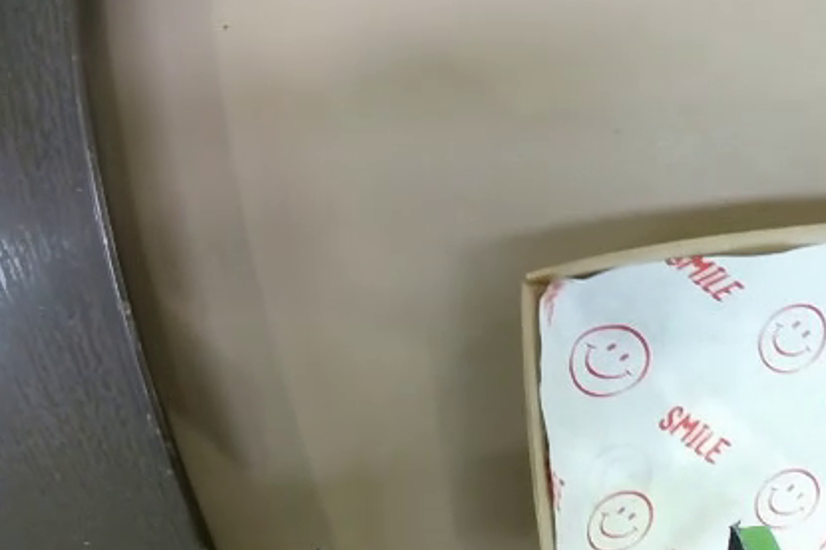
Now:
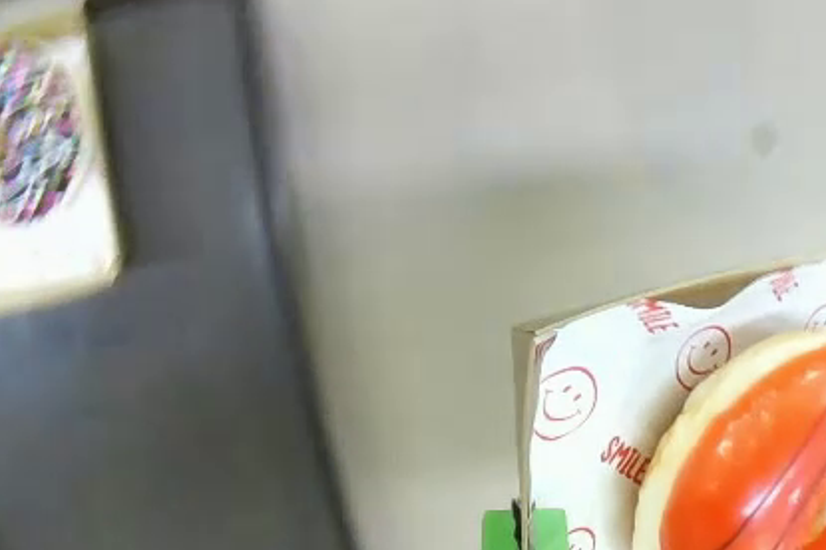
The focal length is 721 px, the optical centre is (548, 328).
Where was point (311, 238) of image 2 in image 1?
[171, 86]
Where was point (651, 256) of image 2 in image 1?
out of view
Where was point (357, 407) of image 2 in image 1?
[286, 456]
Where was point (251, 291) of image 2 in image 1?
[60, 212]
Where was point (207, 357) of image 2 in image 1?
[3, 352]
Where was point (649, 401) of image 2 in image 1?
moved
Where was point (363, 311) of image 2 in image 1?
[282, 245]
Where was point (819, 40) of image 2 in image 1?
out of view
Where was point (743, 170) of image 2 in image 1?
out of view
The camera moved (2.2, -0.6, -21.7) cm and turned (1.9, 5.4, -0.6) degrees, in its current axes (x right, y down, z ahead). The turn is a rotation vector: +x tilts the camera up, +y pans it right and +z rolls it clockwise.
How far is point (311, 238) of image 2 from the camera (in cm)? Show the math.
In image 1: (171, 86)
Lens distortion: too large to triangulate
Depth by eye ≈ 35.4 cm
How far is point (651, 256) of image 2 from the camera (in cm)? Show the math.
In image 1: out of view, so can't triangulate
Depth by eye ≈ 38.2 cm
